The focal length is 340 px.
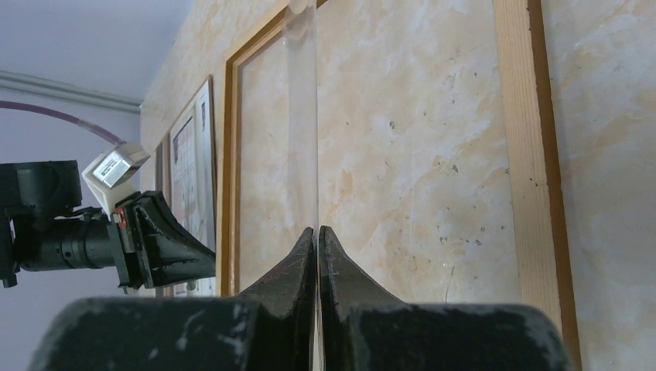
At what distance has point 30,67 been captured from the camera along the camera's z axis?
2.330ft

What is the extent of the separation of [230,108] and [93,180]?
0.162 meters

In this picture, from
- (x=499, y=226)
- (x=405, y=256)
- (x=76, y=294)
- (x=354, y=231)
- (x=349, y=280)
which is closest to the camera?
(x=349, y=280)

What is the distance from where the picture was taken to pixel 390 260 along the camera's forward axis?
219 millimetres

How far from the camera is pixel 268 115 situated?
1.157 feet

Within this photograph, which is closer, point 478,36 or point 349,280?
point 349,280

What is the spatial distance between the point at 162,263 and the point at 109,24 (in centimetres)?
52.4

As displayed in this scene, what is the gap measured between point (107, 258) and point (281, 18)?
0.308 meters

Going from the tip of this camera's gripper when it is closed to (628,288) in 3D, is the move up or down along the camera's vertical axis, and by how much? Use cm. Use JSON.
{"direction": "down", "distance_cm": 1.9}

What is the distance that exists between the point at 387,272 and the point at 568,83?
0.468 feet

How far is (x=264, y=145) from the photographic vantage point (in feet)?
1.167

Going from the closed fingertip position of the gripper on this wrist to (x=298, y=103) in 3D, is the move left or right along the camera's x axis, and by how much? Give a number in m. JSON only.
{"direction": "left", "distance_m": 0.024}

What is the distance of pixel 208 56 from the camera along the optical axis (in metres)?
0.504

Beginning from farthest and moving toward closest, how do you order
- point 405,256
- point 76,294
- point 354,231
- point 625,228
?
point 76,294 > point 354,231 > point 405,256 > point 625,228

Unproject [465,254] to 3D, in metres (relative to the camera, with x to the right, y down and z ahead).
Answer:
(0.074, 0.036, 0.181)

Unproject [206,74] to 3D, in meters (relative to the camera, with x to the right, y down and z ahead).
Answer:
(-0.182, -0.170, 0.500)

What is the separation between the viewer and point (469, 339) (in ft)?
0.100

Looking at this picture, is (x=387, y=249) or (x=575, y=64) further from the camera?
(x=387, y=249)

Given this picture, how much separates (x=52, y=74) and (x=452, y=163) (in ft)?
2.982

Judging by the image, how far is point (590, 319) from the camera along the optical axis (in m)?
0.138

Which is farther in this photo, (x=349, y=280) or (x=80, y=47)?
(x=80, y=47)

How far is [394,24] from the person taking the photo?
231 millimetres

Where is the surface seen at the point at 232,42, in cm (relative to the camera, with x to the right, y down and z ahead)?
(-12.7, -19.3, 44.1)

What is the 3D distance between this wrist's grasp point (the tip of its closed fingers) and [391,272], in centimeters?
8.9

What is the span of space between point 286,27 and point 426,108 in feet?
0.641

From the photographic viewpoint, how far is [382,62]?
0.238 meters

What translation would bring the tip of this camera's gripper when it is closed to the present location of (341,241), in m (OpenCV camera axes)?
(0.014, 0.020, 0.106)
